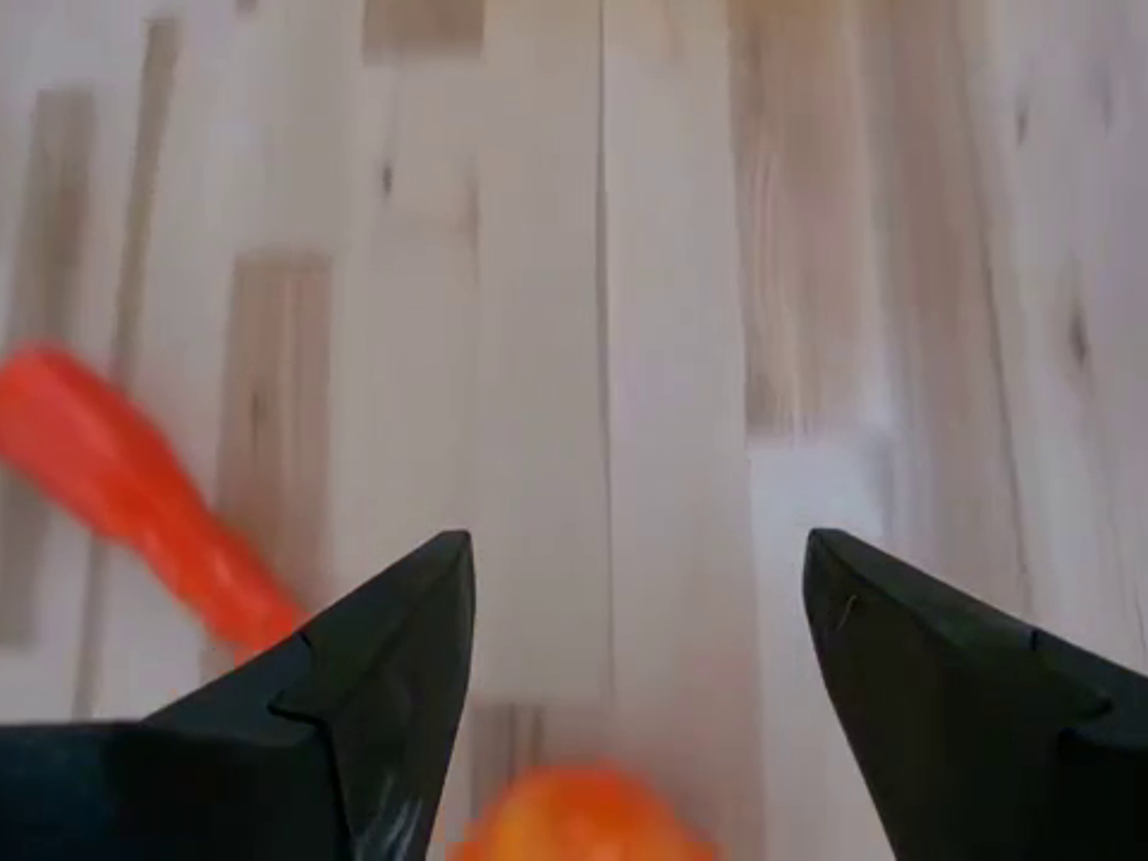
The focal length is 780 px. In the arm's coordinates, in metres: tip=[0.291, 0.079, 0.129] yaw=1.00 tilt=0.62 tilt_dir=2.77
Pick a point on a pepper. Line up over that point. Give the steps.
Pepper: at (572, 821)
Where the gripper would land: (662, 603)
Error right in the picture ≈ -0.022 m
Error up in the picture ≈ -0.055 m
Picture right, in the arm's axes = (cos(yaw), sin(yaw)) = (cos(1.00), sin(1.00)) = (0.540, 0.841)
Picture up, in the arm's axes = (-sin(yaw), cos(yaw)) = (-0.841, 0.540)
Move = error right × picture right + error up × picture up = -0.022 × (0.540, 0.841) + (-0.055) × (-0.841, 0.540) = (0.034, -0.048) m
Goal = tip + move = (0.291, 0.079) + (0.034, -0.048) = (0.325, 0.031) m
Length of the move = √(0.034² + (-0.048)²) = 0.059 m
Already lined up (within 0.02 m)? 0.059 ≥ 0.02, so no
